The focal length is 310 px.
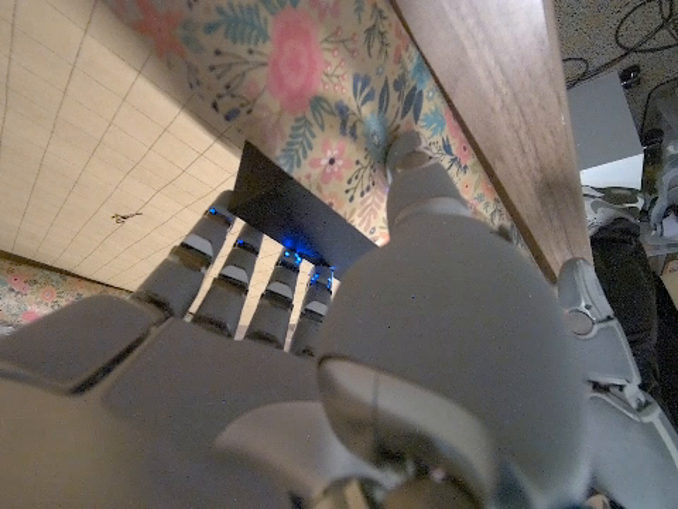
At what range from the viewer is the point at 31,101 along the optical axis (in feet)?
0.566

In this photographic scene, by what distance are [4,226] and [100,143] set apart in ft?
0.914

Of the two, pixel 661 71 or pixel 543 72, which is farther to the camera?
pixel 661 71

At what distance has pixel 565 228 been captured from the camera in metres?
0.252

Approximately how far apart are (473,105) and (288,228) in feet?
0.347

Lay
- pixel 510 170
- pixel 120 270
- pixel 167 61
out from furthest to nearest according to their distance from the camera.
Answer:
pixel 120 270 > pixel 510 170 > pixel 167 61

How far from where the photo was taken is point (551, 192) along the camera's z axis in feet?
0.717

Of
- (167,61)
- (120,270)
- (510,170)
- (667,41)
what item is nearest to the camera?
(167,61)

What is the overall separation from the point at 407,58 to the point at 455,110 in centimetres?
4.1

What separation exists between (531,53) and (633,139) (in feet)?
3.786

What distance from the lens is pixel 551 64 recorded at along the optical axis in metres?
0.147

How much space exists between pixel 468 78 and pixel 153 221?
28.2cm

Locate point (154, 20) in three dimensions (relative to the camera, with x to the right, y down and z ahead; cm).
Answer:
(-8.2, -9.5, 13.2)

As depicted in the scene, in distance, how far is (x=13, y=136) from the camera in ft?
0.654

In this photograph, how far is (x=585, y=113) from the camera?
1.086m

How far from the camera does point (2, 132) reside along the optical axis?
19.6 cm

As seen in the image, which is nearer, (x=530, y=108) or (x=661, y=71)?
(x=530, y=108)

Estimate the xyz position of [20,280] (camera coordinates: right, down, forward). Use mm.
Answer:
(-464, 35, 399)

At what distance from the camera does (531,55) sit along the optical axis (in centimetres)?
14.4

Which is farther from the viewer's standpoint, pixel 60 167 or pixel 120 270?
pixel 120 270

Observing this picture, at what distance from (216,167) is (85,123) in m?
0.085

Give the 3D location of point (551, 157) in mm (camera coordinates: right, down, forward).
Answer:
(116, -49, 193)

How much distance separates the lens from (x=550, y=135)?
179 millimetres
